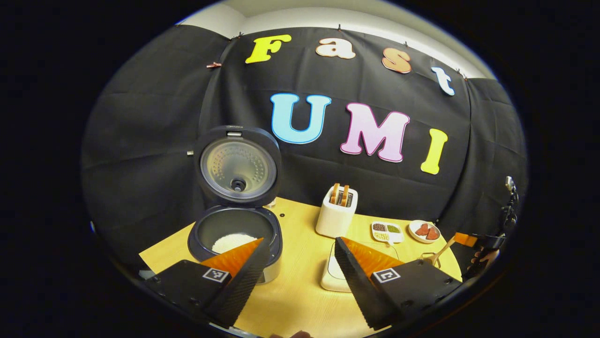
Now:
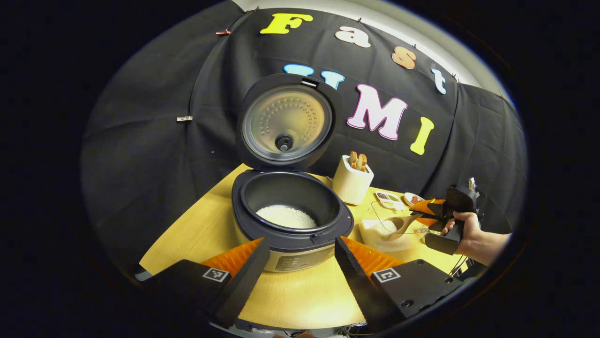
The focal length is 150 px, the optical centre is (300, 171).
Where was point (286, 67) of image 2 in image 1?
[272, 98]
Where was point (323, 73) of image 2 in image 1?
[309, 98]
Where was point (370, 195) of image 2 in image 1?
[363, 227]
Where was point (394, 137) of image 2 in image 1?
[398, 158]
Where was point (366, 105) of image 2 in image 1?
[359, 127]
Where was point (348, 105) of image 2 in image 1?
[339, 130]
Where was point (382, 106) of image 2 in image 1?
[379, 124]
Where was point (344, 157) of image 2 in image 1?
[330, 189]
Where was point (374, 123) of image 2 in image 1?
[371, 146]
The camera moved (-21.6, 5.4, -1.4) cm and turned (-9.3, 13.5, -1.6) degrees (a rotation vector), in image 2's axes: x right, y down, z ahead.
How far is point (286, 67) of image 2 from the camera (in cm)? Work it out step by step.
Match in image 1: (272, 98)
Lens distortion: too large to triangulate
Depth ≈ 61.4 cm
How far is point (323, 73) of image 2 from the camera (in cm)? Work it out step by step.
Match in image 1: (309, 98)
Lens distortion: too large to triangulate
Depth ≈ 62.9 cm
